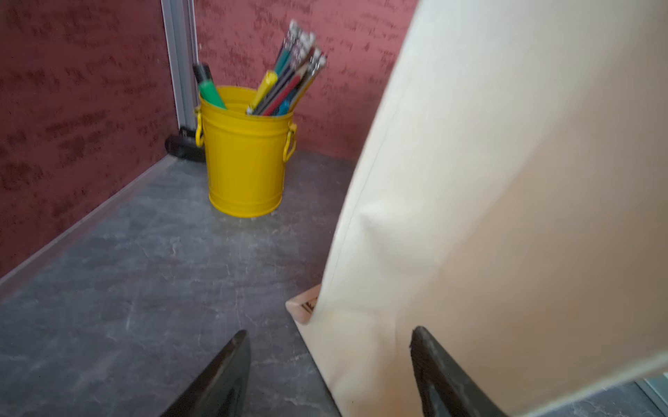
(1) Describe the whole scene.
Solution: A yellow bucket full of pens and pencils stands on a dark grey surface, near reddish walls. A large cream sheet of cloth or paper fills much of the right side, and two dark gripper fingers show at the bottom edge.
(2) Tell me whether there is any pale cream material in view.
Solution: Yes, a large sheet of pale cream material is in view.
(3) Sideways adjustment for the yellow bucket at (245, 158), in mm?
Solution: Something like 89 mm to the left.
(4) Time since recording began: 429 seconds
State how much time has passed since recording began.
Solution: 429 seconds have passed since recording began.
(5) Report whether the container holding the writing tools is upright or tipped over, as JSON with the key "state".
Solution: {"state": "upright"}
